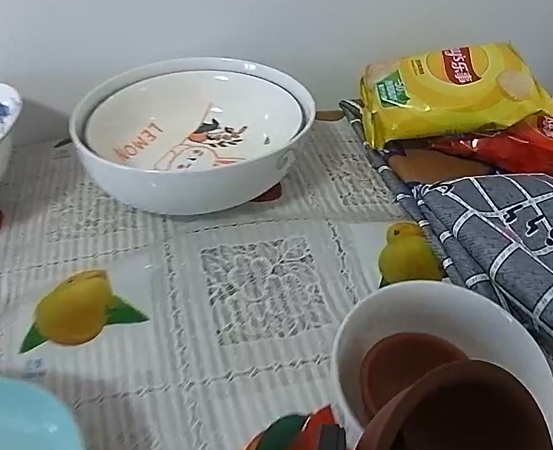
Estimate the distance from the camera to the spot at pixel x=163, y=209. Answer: 0.336 m from the camera.
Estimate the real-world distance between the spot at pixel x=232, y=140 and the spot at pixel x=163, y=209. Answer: roughly 0.118 m
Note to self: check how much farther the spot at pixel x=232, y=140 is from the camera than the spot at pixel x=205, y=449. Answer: About 0.193 m further away.
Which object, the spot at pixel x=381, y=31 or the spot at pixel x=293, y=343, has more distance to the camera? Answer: The spot at pixel x=381, y=31 is further away.
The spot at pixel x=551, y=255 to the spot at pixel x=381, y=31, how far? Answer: I get 0.303 m.
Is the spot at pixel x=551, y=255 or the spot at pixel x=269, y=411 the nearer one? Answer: The spot at pixel x=269, y=411 is the nearer one.
